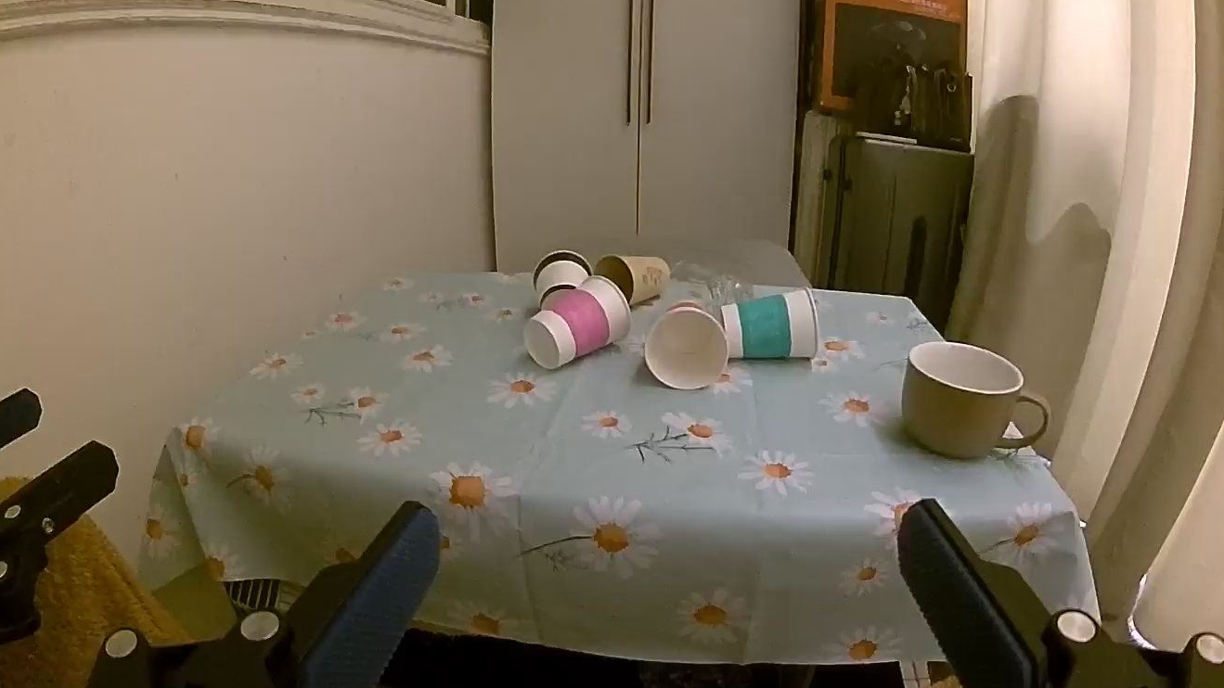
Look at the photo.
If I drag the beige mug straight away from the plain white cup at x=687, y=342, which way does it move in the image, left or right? right
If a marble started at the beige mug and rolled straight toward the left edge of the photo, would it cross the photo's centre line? yes
